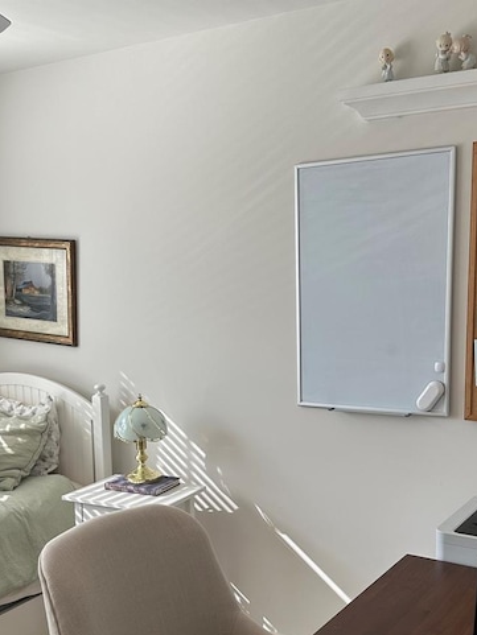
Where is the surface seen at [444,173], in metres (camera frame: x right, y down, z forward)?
(0.71, -0.49, 2.78)

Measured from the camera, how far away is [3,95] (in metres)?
4.05

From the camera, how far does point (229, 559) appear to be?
3.40m

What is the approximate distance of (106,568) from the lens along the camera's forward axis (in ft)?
5.68

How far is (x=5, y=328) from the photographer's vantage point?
414cm

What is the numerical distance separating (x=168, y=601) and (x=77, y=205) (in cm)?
238

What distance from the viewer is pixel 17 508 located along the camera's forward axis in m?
3.29

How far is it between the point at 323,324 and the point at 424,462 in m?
0.65

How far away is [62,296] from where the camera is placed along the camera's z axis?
152 inches

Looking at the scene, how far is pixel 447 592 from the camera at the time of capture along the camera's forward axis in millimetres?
1820

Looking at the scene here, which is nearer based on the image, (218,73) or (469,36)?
(469,36)

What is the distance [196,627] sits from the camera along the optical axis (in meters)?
1.85

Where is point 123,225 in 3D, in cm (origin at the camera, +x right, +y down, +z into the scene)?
(-52, -41, 362)

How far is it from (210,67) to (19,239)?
1353mm

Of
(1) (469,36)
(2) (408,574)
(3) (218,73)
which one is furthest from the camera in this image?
(3) (218,73)

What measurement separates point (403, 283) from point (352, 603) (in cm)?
137

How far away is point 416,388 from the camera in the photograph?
2.85 meters

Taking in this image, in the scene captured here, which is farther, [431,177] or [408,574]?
[431,177]

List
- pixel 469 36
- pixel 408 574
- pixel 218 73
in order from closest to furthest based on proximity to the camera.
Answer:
pixel 408 574 < pixel 469 36 < pixel 218 73

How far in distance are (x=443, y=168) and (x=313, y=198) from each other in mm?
499

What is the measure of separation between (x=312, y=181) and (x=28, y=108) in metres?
1.66

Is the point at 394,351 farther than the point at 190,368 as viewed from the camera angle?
No

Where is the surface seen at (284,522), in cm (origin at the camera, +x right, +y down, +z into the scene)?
(19, 86, 322)
